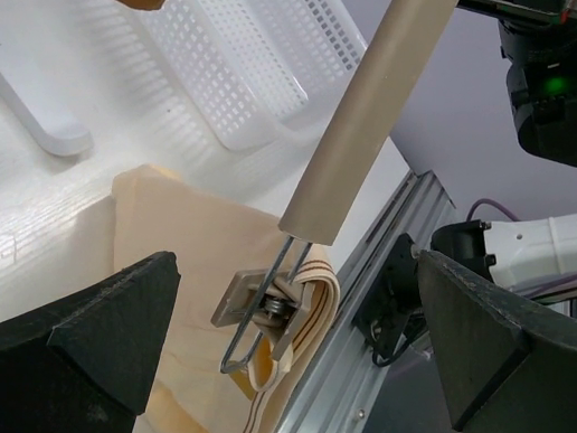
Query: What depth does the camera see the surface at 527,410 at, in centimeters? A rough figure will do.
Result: Roughly 7 centimeters.
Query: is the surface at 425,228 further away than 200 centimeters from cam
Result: Nope.
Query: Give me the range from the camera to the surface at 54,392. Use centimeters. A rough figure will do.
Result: Roughly 8 centimeters.
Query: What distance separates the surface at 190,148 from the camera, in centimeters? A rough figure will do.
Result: Roughly 45 centimeters.
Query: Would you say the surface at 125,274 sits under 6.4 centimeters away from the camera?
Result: Nope.
